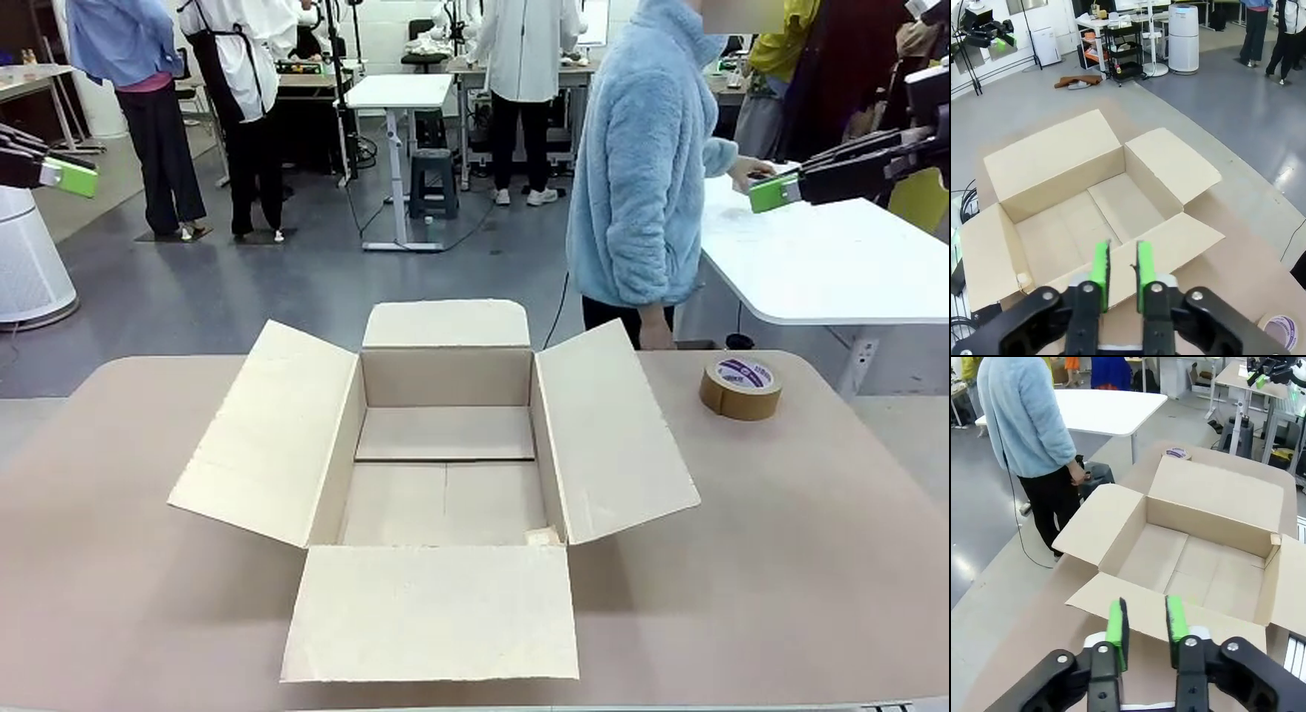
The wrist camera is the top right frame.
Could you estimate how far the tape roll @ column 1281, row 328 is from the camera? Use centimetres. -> 38.6 centimetres
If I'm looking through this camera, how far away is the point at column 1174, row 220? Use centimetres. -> 51.0 centimetres
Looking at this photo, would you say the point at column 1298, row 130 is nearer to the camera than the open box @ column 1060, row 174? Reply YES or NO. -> NO
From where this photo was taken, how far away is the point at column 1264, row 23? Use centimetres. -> 286.4 centimetres
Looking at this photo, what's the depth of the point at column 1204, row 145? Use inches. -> 84.8 inches
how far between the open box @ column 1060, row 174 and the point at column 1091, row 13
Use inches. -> 126.4 inches
